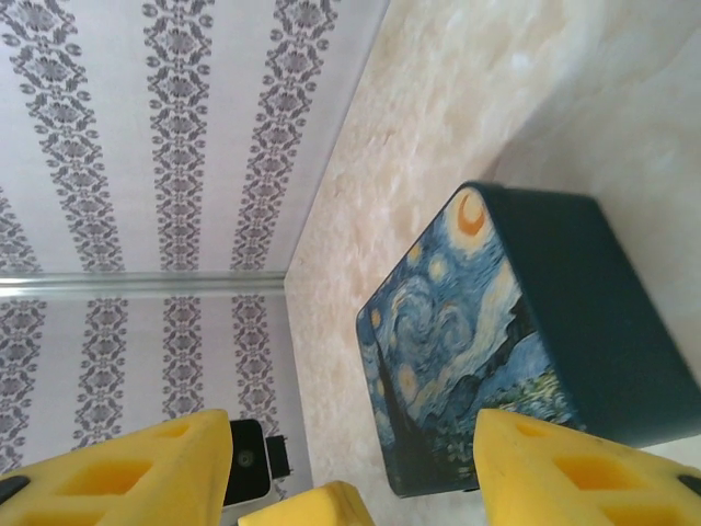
Distance from the fingertips to the rectangular blue Starry Night box at (515,307): 11 centimeters.
